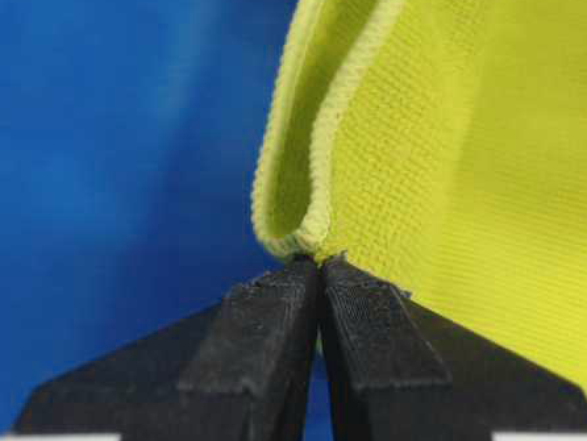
What's the z-distance of pixel x=199, y=190 from the camera (centimetres)? A rough figure will do. Digits only. 22
I want to know how far pixel x=173, y=190 is from the camera. I need it in centimetres. A rough figure will do. Digits only. 22
how far is it pixel x=150, y=300 to pixel x=173, y=190
I need it in centimetres. A rough figure will do. Digits only. 3
Let me know whether pixel x=240, y=9 is farther from the camera than 10 centimetres. Yes
What distance is pixel x=150, y=300 from the camera at (centimetres)? A rough figure will do. Digits only. 21
Report the depth value at pixel x=63, y=55. I need it in centimetres. A rough figure will do. Digits only. 24
Compute the depth of pixel x=37, y=279 in camera coordinates. I need it in centimetres. A rough figure will do. Digits only. 21
